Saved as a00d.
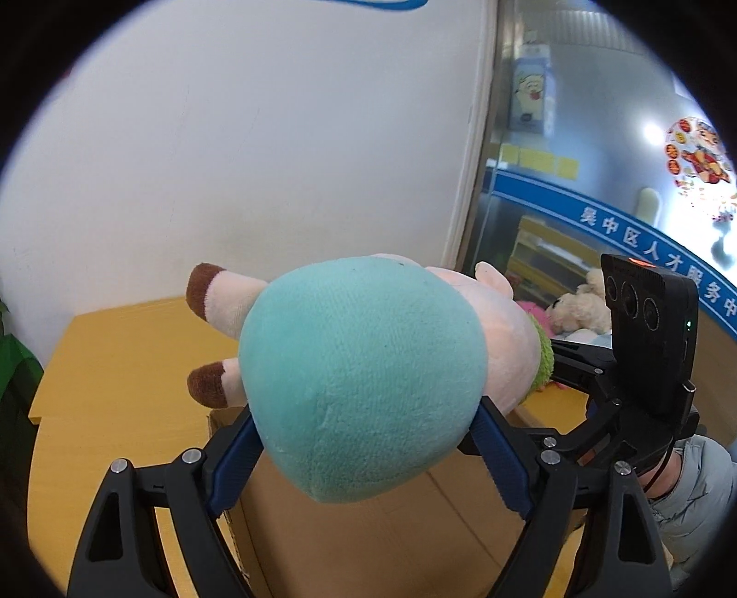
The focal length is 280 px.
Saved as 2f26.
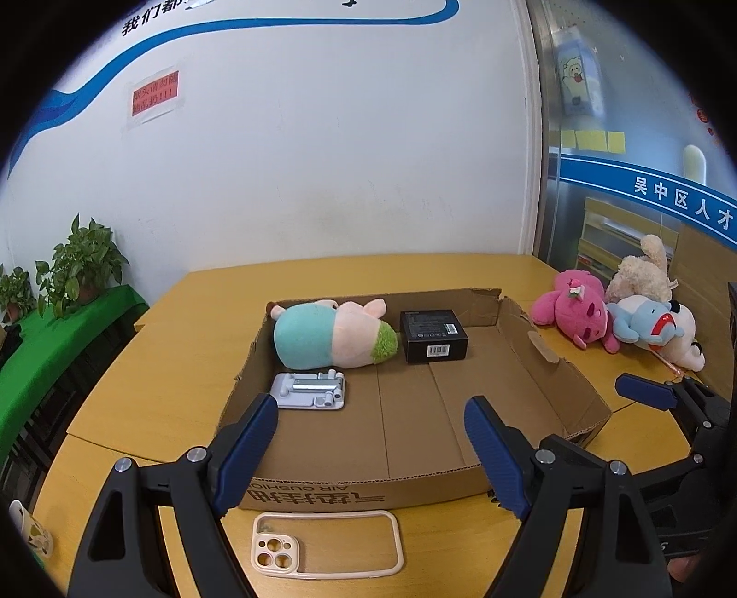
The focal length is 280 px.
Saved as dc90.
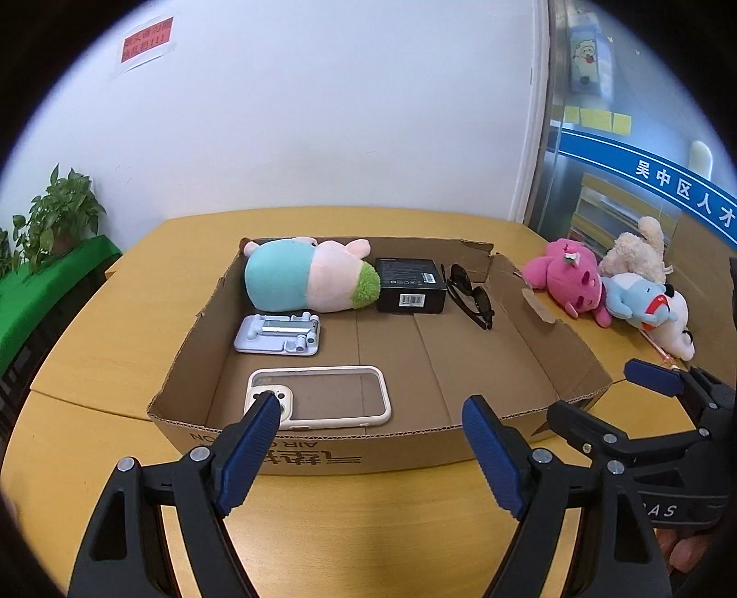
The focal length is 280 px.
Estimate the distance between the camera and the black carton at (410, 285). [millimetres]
~402 mm

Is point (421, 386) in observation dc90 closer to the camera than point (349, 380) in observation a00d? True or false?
false

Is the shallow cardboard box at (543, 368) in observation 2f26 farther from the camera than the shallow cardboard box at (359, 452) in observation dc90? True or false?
true

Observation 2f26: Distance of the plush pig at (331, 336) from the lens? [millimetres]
~403 mm

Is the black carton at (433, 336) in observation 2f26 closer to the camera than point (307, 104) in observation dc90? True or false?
true

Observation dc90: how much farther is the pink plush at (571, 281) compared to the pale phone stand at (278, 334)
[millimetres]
~100 mm

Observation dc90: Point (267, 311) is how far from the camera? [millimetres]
~393 mm

